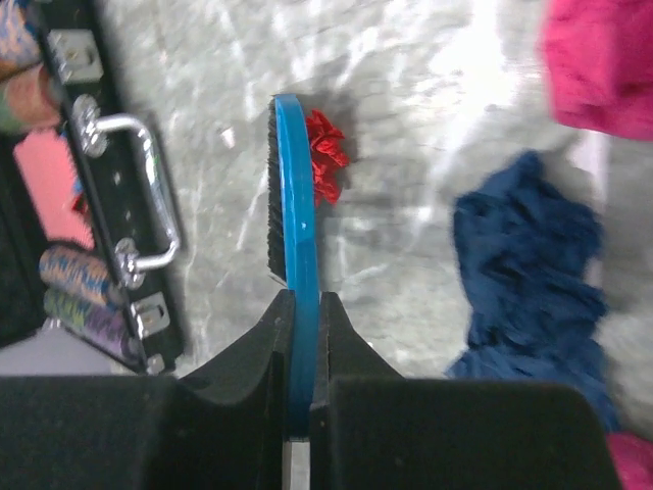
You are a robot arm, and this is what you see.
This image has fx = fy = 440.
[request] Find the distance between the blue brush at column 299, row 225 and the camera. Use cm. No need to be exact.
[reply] I'd say 15 cm.
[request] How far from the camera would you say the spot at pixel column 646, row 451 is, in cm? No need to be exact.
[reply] 14 cm, roughly.
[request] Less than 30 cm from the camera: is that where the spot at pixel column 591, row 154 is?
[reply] yes
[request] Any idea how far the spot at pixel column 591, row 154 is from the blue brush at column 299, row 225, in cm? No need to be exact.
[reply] Around 9 cm.
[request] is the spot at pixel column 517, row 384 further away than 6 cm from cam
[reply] no
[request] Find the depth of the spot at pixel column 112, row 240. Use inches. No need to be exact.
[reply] I'd estimate 12 in.
